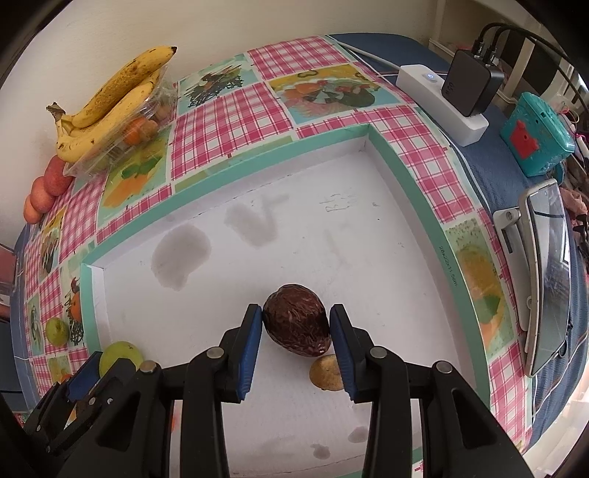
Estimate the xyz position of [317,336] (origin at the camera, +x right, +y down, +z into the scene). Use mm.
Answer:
(13, 44, 113)

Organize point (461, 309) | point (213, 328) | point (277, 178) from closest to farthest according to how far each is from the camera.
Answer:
point (461, 309), point (213, 328), point (277, 178)

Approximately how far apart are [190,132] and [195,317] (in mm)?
187

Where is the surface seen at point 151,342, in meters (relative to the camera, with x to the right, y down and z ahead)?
(-0.115, 0.072, 0.146)

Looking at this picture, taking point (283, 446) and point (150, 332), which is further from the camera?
point (150, 332)

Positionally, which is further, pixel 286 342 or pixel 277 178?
pixel 277 178

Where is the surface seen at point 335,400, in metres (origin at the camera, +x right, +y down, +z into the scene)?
(0.027, 0.095, 0.121)

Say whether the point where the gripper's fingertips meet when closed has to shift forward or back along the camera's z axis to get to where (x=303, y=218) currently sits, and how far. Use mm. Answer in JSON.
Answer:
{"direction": "forward", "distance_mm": 25}

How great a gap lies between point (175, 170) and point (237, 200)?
0.259ft

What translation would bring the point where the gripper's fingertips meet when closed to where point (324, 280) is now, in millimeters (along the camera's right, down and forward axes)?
(18, -19, 13)

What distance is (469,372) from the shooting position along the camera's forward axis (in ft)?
0.339

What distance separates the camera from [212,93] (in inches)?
8.85

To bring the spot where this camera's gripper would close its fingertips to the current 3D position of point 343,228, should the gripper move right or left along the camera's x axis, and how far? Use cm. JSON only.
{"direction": "right", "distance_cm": 3.3}

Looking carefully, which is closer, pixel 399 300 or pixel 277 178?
pixel 399 300

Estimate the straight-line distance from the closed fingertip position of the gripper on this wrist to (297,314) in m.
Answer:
0.018

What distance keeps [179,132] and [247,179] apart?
0.135 meters

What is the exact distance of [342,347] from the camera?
0.284 feet

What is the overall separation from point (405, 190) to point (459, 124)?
11.9cm

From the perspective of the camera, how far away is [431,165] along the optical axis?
6.06 inches

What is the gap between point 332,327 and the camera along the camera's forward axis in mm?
106

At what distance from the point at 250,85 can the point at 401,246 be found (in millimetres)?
249

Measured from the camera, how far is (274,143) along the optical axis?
17.2 cm

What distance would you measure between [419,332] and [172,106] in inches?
13.87

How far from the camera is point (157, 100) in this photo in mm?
171

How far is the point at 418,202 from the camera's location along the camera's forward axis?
125 mm

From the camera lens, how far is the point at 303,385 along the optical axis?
126mm

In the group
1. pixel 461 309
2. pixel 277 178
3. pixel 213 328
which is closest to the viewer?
pixel 461 309
